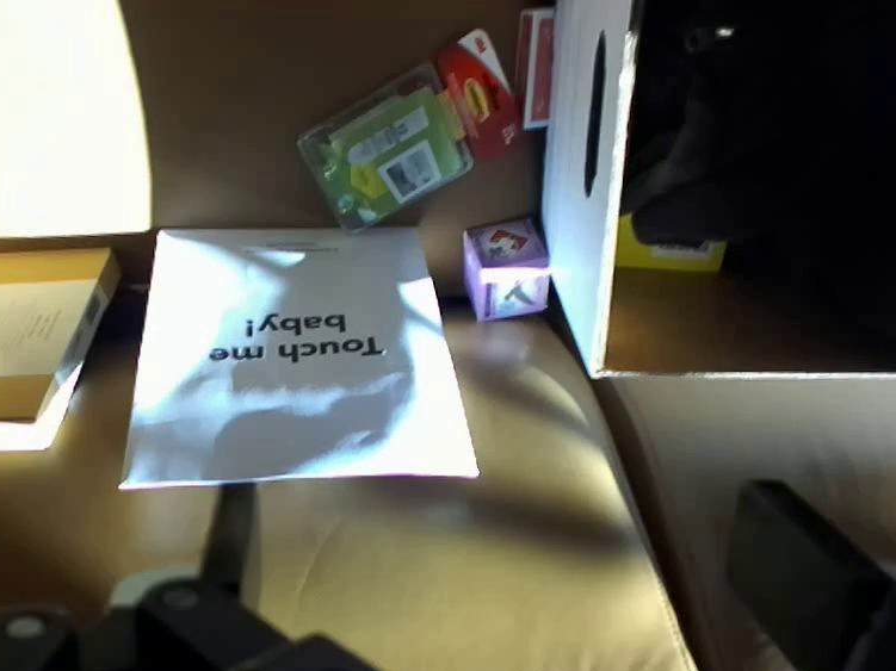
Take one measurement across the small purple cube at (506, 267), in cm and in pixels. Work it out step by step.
Real span: about 8.5 cm
Edge pixels: (499, 223), (514, 314)
Span in pixels = sqrt((514 - 499)^2 + (314 - 223)^2) = 92 px
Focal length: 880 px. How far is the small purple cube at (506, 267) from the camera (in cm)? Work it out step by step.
Distance from the camera = focal length * real span / span in pixels = 880 * 8.5 / 92 = 81.3 cm
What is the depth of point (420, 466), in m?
0.569
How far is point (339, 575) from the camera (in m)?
0.552
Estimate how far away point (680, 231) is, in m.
0.602
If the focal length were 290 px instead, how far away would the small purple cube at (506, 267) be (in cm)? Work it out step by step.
Distance from the camera = focal length * real span / span in pixels = 290 * 8.5 / 92 = 26.8 cm
